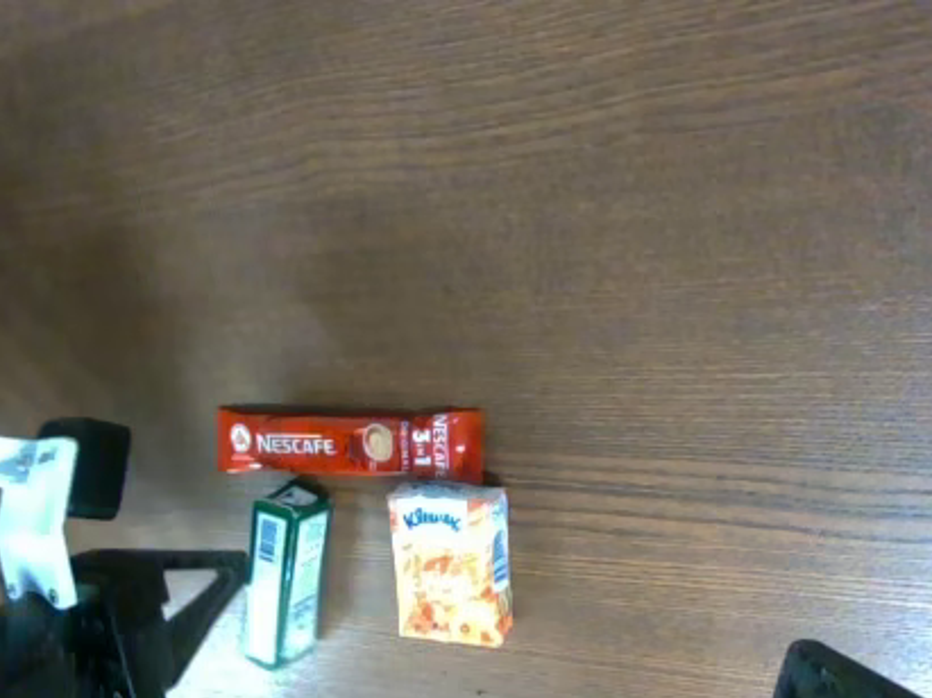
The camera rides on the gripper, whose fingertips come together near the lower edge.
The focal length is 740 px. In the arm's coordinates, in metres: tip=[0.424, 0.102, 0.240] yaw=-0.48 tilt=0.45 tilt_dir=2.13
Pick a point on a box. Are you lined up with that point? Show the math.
Box: pixel (293, 511)
Going straight down, the gripper lands at: (644, 380)
Offset right in the image: about -0.163 m
Offset up in the image: about -0.075 m
Image right, in the arm's axes = (cos(yaw), sin(yaw)) = (cos(-0.48), sin(-0.48)) = (0.887, -0.462)
Image up, in the arm's axes = (-sin(yaw), cos(yaw)) = (0.462, 0.887)
Move = offset right * image right + offset up * image up = -0.163 * (0.887, -0.462) + (-0.075) * (0.462, 0.887) = (-0.179, 0.009) m
Target = tip + move = (0.424, 0.102) + (-0.179, 0.009) = (0.245, 0.111) m
Distance to move = sqrt((-0.179)^2 + 0.009^2) = 0.179 m
Lined up (within 0.02 m)? 0.179 >= 0.02, so no
